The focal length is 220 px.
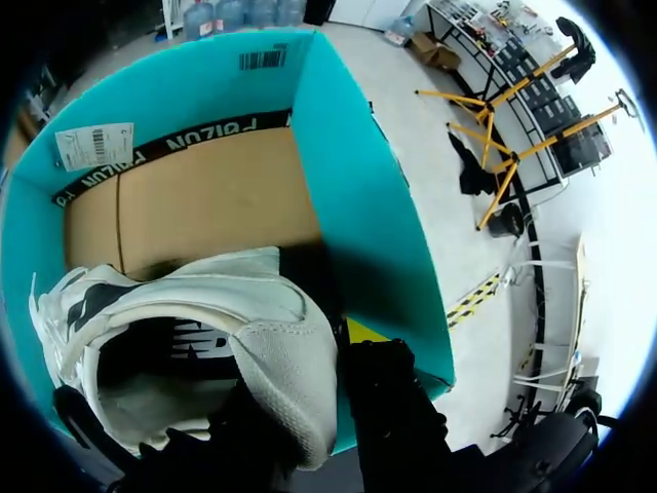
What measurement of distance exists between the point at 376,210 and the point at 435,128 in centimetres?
182.6

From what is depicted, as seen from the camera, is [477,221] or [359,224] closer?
[359,224]

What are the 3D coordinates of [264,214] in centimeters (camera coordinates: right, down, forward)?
(-7.1, -3.0, 22.6)

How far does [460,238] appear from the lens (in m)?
1.339

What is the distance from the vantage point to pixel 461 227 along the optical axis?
1.357 metres

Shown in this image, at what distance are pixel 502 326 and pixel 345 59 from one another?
105.82 inches

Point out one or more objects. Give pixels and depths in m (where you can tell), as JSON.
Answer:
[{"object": "shoebox", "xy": [349, 175], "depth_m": 0.150}, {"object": "shoe", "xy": [206, 309]}]

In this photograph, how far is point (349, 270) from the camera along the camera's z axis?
0.644 ft

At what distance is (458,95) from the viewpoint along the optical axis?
1.740m

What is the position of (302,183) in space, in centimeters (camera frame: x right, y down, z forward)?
(-3.2, -6.8, 24.3)

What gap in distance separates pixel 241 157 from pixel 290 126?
75mm

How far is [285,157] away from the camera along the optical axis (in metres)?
0.243

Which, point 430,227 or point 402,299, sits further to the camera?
point 430,227

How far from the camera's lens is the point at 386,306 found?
150 mm

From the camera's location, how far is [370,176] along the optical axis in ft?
0.418

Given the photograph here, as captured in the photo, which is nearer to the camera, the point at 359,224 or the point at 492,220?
the point at 359,224

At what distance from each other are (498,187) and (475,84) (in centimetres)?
147.5

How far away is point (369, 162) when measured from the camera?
0.124m
